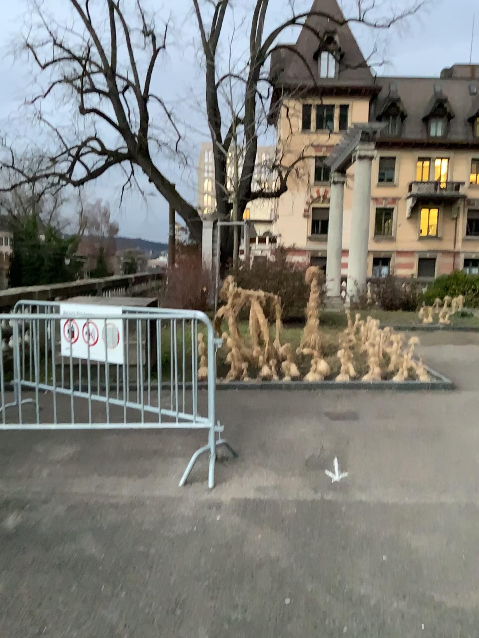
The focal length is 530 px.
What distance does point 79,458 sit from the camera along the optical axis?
13.0 ft

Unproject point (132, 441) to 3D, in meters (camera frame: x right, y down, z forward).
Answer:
(-0.87, 1.05, 4.32)

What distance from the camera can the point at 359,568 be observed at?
8.27 feet

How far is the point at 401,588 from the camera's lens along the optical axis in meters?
2.37

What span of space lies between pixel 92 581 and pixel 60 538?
48 centimetres

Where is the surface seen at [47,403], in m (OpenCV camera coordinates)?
(-1.59, 0.76, 4.40)

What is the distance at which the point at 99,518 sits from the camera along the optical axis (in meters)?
3.07

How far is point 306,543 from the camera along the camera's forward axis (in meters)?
2.74

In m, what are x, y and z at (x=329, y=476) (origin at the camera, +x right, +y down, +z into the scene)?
(0.62, 1.11, 3.59)

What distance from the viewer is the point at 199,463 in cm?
378

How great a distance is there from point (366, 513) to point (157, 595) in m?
1.31

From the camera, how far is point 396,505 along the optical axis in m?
3.15

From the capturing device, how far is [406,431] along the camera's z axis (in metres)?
4.52

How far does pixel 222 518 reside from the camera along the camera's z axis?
3035mm

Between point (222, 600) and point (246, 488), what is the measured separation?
1158 mm
